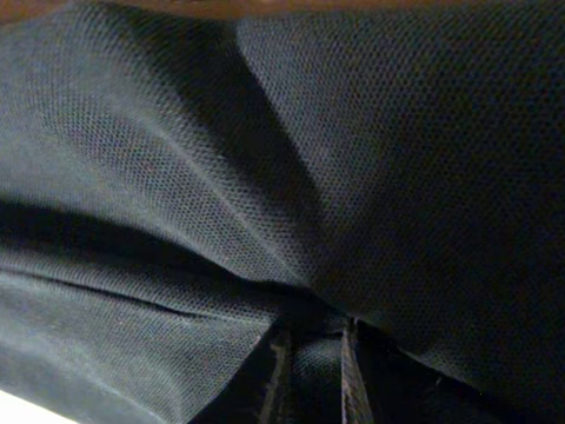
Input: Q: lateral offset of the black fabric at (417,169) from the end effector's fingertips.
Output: right 18 mm
